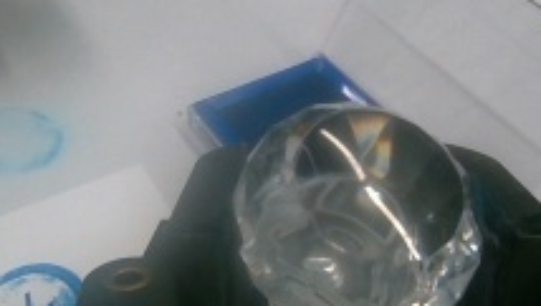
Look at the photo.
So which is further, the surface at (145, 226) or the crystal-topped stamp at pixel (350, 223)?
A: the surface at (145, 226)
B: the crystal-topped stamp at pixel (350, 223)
A
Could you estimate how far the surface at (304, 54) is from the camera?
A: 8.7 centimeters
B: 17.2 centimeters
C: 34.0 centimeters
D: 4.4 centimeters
C
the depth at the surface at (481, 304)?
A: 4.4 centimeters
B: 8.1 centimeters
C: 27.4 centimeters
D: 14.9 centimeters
B
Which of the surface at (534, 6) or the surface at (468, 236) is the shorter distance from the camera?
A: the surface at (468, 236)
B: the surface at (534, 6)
A
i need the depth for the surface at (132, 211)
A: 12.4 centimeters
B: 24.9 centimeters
B
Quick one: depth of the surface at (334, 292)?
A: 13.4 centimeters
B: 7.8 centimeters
B
